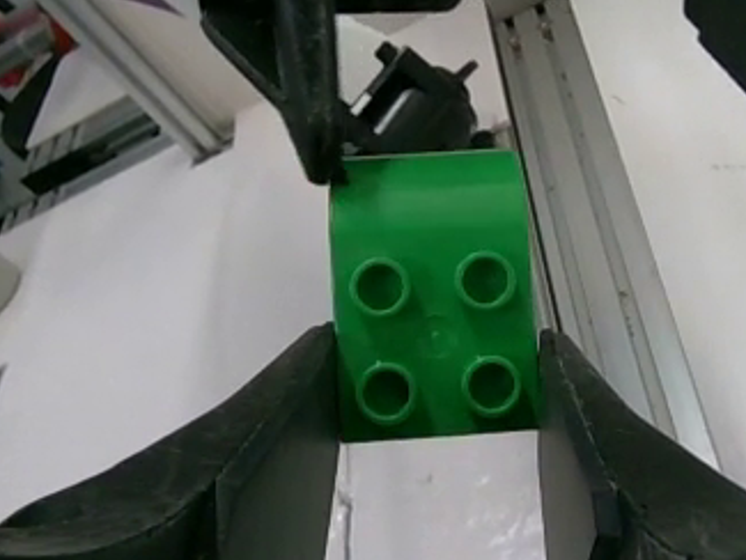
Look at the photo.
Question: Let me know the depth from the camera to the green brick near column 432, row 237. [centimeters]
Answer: Approximately 14.0 cm.

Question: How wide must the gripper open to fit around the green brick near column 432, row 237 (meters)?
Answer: Probably around 0.030 m.

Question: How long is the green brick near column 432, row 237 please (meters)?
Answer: That's around 0.045 m.

